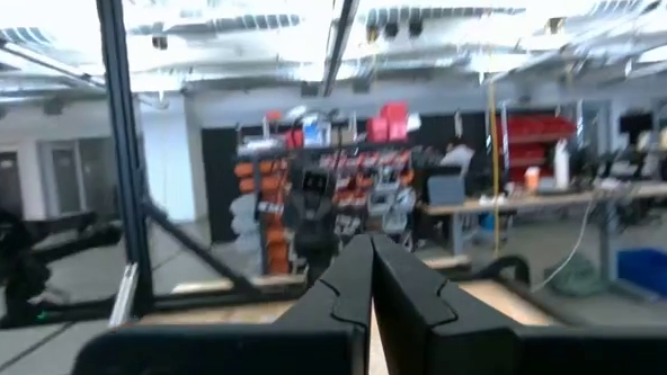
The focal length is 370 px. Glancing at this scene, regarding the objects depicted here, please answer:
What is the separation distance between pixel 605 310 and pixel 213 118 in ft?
14.008

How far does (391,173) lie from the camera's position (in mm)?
2349

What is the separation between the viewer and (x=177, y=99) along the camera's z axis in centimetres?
454.3

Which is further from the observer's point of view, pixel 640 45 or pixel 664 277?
pixel 640 45

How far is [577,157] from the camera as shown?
2.941m

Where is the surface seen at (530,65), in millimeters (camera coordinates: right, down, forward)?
(2476, -1532, 4568)

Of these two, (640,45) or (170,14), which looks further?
(640,45)

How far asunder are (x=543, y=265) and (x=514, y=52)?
9.179ft

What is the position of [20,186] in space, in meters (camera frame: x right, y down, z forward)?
(-3.471, -0.013, 4.021)

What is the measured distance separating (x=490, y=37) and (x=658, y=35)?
2.167 meters

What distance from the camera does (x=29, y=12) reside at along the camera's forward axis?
320.7 centimetres

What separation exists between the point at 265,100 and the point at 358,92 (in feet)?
3.834

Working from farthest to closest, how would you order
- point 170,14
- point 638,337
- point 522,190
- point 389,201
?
point 170,14, point 522,190, point 389,201, point 638,337

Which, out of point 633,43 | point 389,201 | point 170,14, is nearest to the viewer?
point 389,201

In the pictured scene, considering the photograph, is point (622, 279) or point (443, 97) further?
point (443, 97)

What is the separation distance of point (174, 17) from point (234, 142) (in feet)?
4.831

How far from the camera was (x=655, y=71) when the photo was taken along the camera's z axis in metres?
4.503

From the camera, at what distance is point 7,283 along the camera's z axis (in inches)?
27.57

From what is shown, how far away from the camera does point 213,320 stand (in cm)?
67.6

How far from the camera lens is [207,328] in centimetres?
3.5

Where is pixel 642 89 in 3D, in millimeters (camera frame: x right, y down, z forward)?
(3866, -1226, 4518)

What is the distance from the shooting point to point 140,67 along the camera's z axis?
4.148 m

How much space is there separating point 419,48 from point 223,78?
7.909ft
